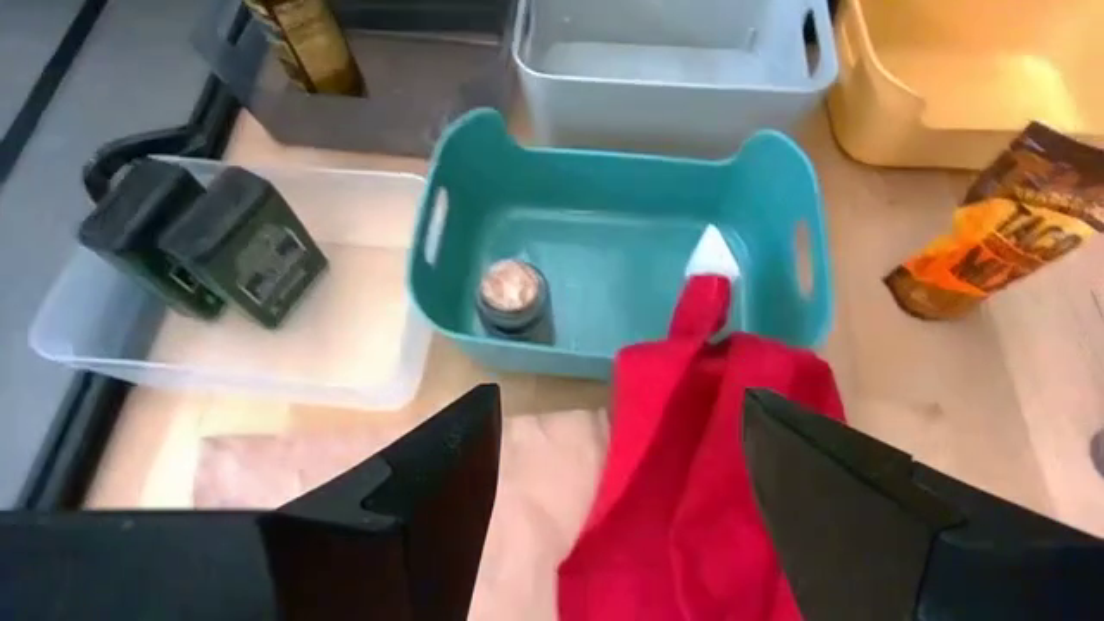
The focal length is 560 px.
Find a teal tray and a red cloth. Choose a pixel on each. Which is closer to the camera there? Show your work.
Teal tray: pixel (599, 214), depth ≈ 37.5 cm
Red cloth: pixel (673, 561), depth ≈ 27.9 cm
Compare the depths: 27.9 < 37.5
Closer to the camera: red cloth
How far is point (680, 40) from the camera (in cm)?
44.0
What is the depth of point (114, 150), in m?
0.356
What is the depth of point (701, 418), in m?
0.258
